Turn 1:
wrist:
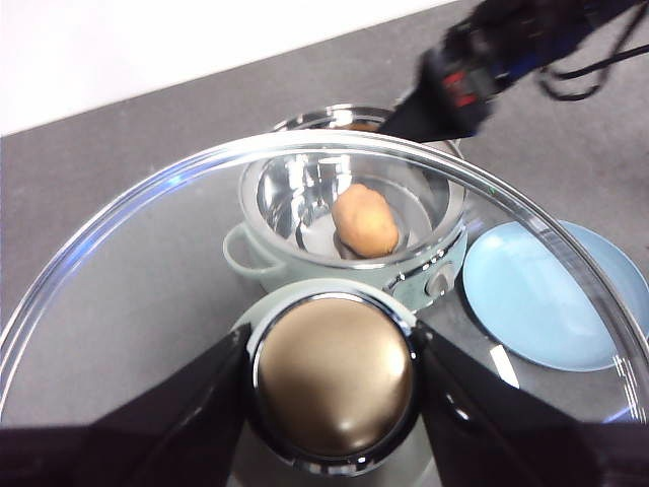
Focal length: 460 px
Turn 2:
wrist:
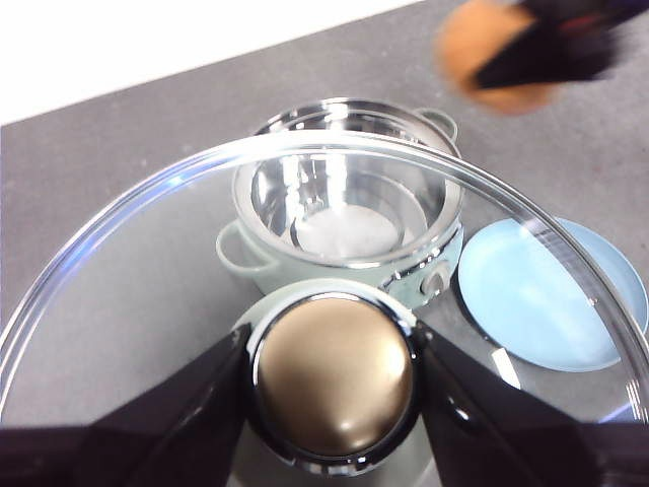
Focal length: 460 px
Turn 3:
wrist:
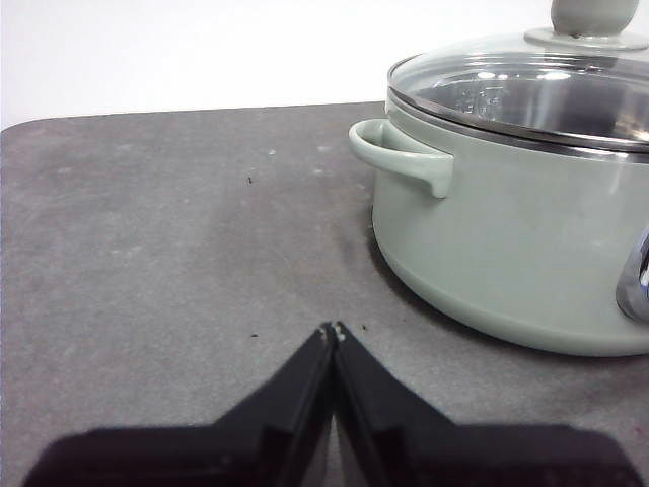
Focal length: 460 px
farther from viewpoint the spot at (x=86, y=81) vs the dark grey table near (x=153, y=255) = spot at (x=86, y=81)
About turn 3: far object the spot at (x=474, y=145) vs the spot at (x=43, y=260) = spot at (x=43, y=260)
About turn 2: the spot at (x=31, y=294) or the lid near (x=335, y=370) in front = lid near (x=335, y=370)
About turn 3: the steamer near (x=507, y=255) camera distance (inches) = 9.5
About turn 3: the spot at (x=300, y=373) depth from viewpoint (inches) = 3.9
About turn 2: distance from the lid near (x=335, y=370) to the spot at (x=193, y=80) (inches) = 32.0
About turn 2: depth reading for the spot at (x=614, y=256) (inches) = 21.1
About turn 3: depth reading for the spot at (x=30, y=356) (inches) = 11.1
